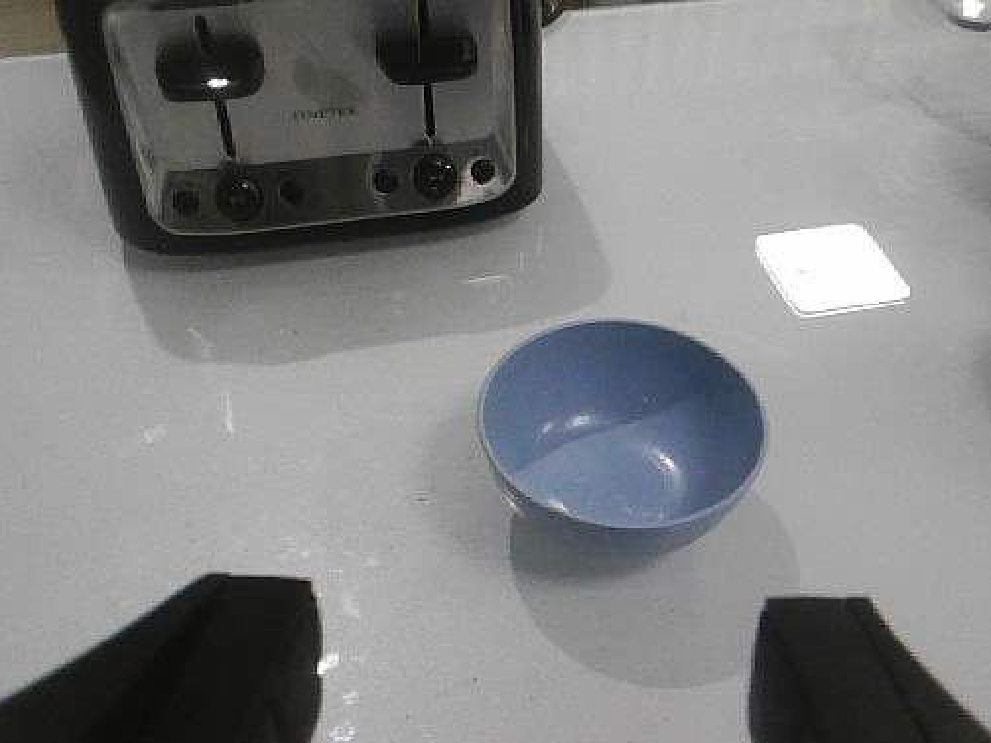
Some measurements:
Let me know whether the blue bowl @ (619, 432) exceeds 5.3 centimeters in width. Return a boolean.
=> True
